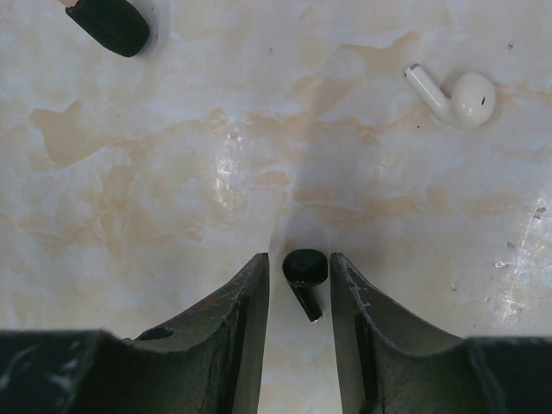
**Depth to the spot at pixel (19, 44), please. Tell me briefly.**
18.6 centimetres.

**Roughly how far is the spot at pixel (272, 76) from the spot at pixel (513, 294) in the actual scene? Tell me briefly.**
Around 12.4 centimetres, point to point.

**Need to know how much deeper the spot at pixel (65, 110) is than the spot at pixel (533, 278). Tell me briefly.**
Roughly 5.6 centimetres.

